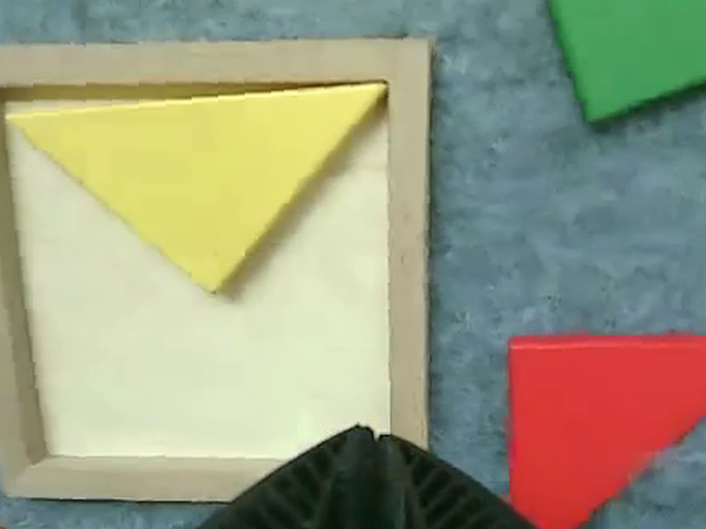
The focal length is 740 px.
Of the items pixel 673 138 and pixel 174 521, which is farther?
pixel 174 521

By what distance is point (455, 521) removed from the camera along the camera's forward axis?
0.10 metres

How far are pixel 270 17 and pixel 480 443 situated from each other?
12.3cm

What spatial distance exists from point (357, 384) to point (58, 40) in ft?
0.38

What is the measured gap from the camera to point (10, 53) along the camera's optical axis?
0.20 meters

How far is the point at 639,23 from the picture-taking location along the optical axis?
16.5 centimetres

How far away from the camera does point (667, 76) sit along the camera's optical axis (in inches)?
6.54

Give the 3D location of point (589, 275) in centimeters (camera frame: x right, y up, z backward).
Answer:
(6.0, -0.3, -18.6)

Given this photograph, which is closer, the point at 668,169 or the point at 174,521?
the point at 668,169

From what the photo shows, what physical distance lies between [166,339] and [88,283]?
0.03 meters

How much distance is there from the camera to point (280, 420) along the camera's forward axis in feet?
0.68

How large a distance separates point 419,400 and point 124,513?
0.320ft

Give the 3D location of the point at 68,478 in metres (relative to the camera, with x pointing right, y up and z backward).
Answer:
(-0.079, -0.060, -0.214)

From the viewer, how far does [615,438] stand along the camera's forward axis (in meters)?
0.18

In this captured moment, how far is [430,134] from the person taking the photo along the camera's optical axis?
0.616 feet

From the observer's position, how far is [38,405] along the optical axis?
0.22 metres

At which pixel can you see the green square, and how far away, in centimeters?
(642, 23), 16.5 centimeters

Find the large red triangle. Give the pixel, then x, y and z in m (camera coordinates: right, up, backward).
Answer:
[602,395], at (0.062, -0.033, -0.180)

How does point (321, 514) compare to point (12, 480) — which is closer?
point (321, 514)
